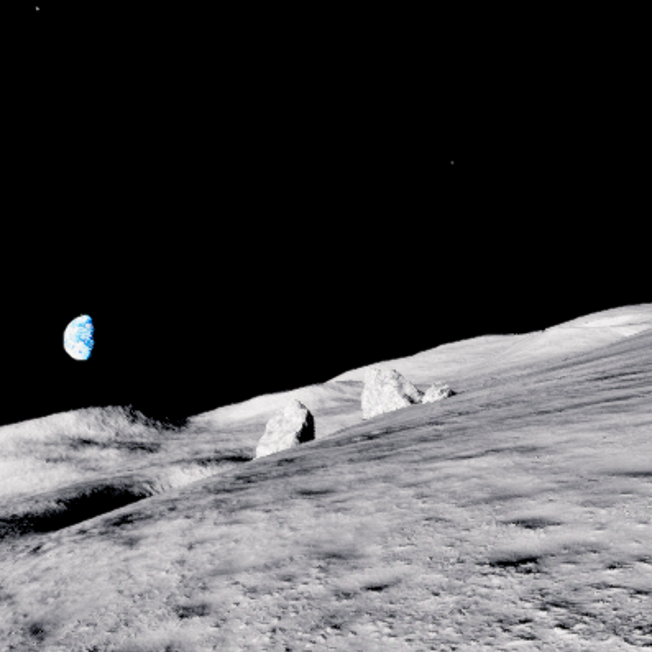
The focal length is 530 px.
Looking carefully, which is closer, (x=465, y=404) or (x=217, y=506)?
(x=217, y=506)

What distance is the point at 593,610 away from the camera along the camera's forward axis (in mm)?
4160

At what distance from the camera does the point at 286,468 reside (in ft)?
53.4

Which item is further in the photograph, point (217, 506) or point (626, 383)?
point (626, 383)

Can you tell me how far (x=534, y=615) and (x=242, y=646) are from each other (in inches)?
102

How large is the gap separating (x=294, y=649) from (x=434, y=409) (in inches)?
916

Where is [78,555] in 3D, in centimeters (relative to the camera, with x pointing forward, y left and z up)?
(1066, 558, -522)

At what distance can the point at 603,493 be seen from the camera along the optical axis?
6730 mm

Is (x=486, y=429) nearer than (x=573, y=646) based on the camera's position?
No

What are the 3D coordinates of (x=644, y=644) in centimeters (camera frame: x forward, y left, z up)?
(362, -208, -215)

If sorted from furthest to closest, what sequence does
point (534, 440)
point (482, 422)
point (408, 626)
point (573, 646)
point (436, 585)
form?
point (482, 422)
point (534, 440)
point (436, 585)
point (408, 626)
point (573, 646)

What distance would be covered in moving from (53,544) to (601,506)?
600 inches

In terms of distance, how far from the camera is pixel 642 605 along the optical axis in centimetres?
410

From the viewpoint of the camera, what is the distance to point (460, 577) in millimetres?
5217

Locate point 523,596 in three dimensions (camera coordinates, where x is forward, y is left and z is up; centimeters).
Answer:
(458, -166, -237)

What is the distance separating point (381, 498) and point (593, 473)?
3148 millimetres

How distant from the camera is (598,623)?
3970 millimetres

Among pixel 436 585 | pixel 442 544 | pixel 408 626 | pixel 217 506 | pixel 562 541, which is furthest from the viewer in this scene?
pixel 217 506

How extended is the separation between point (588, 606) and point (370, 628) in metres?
1.74

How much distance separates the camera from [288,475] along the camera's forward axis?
47.8ft

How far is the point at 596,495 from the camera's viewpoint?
6.72m

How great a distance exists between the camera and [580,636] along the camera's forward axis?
385cm

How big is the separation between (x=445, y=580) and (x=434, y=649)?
1236 millimetres
